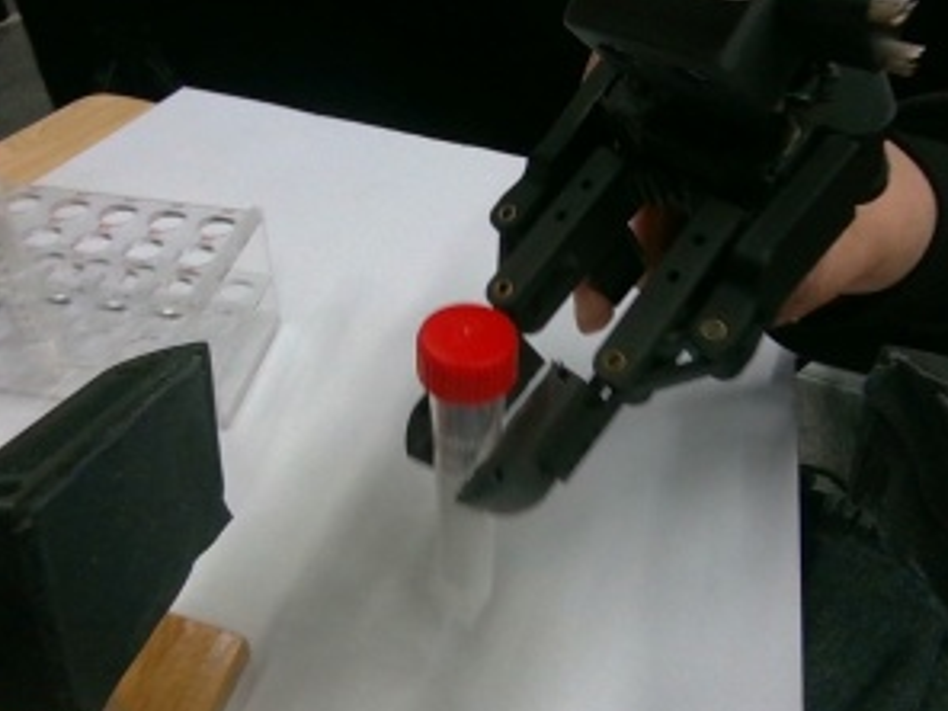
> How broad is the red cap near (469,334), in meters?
0.020
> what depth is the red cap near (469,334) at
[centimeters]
14.4
